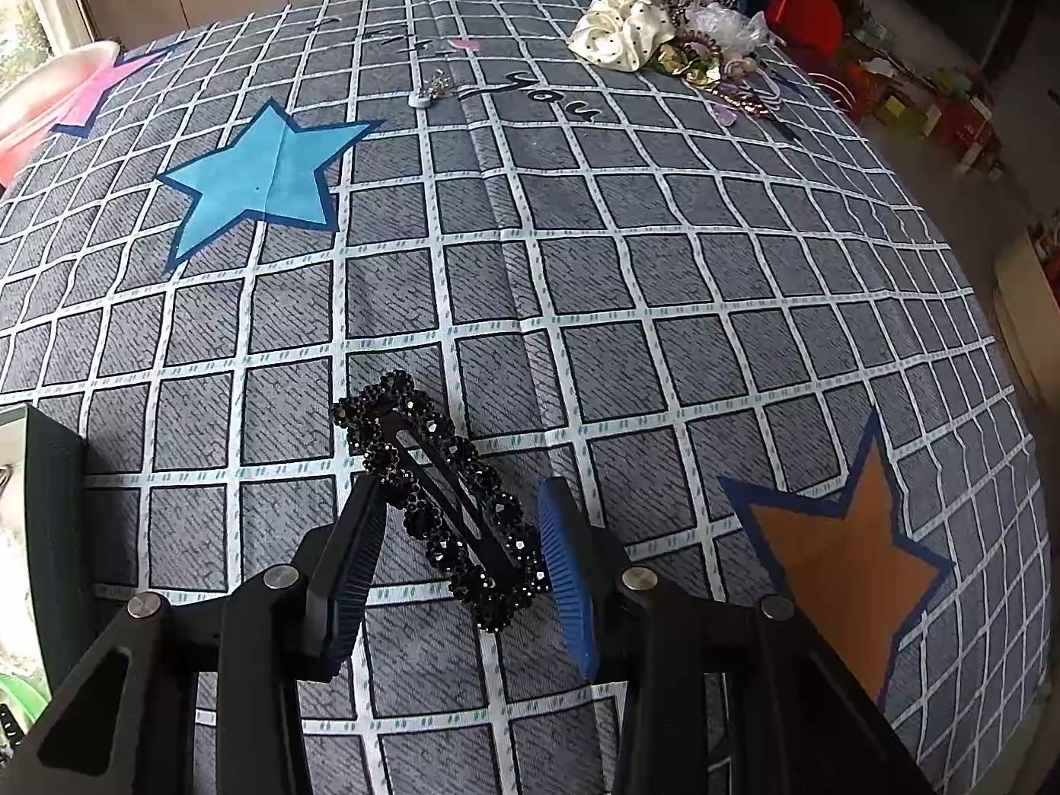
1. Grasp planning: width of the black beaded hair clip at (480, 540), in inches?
1.1 inches
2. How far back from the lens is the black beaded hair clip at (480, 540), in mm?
115 millimetres
